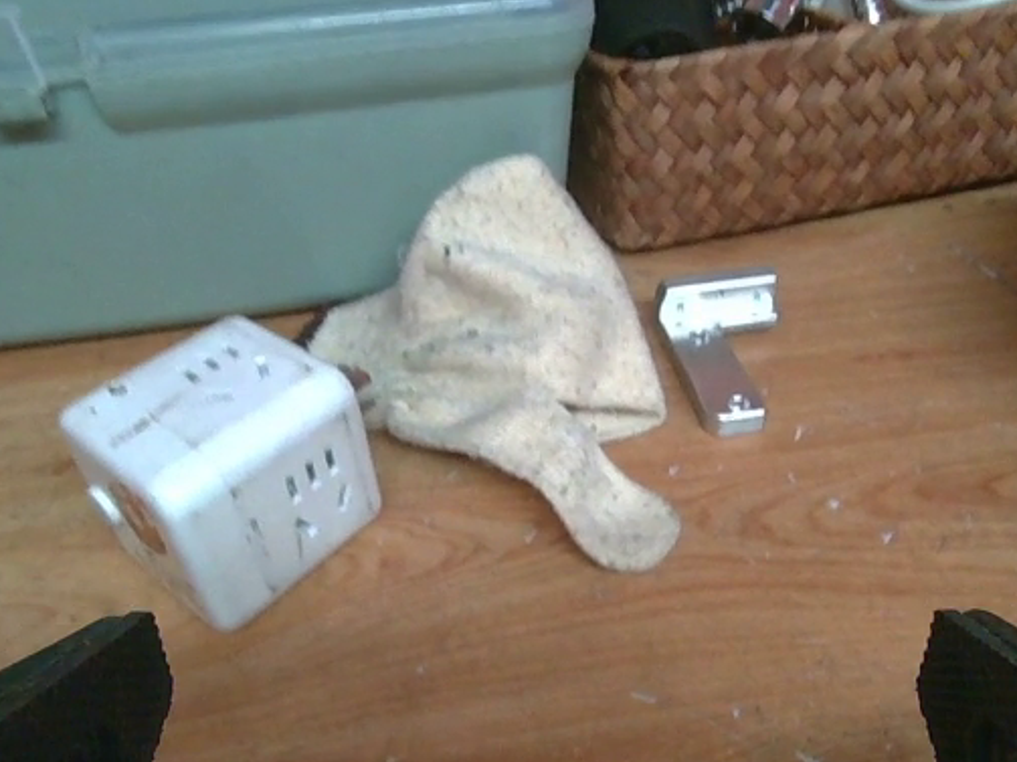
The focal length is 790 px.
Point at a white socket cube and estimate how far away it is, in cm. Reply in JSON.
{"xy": [221, 465], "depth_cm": 18.6}
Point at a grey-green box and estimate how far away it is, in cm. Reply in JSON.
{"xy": [221, 102], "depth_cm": 26.1}
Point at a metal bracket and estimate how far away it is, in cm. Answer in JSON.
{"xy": [716, 334], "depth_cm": 29.5}
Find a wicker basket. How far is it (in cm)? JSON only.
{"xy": [848, 102], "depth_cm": 33.2}
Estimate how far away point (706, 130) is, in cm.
32.5
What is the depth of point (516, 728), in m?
0.18
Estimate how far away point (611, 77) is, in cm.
31.1
